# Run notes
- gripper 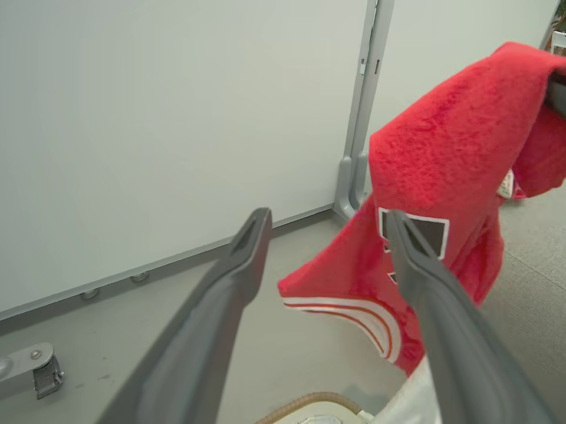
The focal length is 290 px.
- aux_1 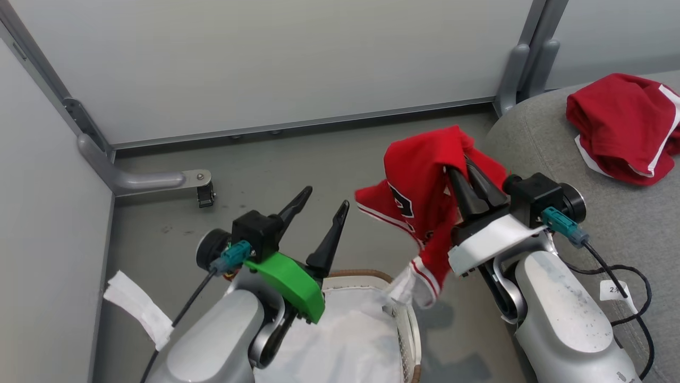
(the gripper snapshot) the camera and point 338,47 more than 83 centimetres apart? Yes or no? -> No.
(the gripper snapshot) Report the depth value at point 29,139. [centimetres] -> 43.8 centimetres.
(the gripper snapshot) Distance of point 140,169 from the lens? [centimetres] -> 54.2 centimetres.
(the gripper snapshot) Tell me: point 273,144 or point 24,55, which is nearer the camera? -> Point 24,55.
